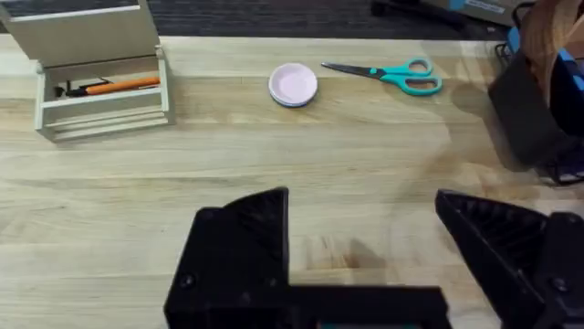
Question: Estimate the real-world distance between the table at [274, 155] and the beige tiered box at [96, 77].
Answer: ~32.0 centimetres

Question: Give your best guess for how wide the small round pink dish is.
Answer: ~8.3 centimetres

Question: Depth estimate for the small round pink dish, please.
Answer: ~56.6 centimetres

